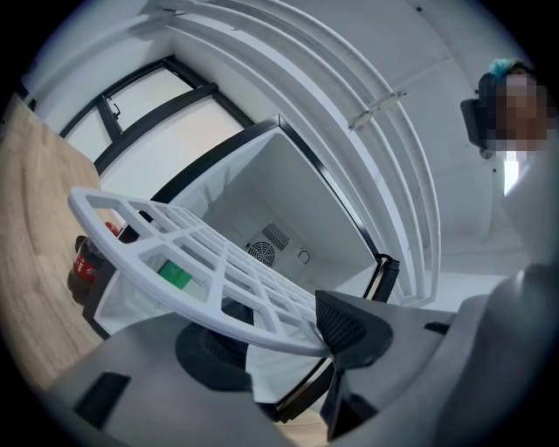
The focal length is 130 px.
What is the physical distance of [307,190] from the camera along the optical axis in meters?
0.255

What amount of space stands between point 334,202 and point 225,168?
0.623 ft

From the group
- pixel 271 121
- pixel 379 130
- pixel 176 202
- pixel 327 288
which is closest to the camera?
pixel 176 202

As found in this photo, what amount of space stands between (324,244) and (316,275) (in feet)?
0.350

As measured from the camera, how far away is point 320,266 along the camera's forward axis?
41.3 centimetres

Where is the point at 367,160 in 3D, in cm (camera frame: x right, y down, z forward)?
(62.2, -47.1, 80.4)

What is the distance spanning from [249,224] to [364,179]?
101.7 cm

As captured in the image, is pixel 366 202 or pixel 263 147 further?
pixel 366 202

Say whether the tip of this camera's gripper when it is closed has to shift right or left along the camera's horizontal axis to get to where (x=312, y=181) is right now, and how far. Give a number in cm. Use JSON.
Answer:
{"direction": "right", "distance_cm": 4.7}

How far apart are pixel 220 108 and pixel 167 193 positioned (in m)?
1.273

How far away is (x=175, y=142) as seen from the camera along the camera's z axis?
2.254ft

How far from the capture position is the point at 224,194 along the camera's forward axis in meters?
0.254

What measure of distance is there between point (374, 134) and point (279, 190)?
0.817m

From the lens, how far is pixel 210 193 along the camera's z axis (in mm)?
185

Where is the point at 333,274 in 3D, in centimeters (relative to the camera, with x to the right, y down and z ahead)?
(14.7, 14.4, 35.0)

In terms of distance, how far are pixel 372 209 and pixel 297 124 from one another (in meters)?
0.956

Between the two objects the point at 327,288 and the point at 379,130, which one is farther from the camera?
the point at 379,130

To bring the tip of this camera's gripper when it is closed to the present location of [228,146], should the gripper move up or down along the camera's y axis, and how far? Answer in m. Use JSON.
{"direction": "up", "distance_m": 0.158}

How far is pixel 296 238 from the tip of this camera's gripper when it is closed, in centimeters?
31.5

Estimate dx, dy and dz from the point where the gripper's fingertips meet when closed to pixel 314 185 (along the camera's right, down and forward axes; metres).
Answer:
(0.052, -0.125, 0.123)

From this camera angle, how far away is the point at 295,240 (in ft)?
1.379

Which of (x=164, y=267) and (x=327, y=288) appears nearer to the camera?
(x=164, y=267)

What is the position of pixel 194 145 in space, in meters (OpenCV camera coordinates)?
(-0.625, -0.566, 0.750)

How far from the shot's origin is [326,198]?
0.239 metres

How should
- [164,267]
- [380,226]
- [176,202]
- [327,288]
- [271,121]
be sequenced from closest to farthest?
[176,202] < [271,121] < [164,267] < [327,288] < [380,226]

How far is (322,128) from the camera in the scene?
0.836 meters

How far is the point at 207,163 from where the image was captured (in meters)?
0.141
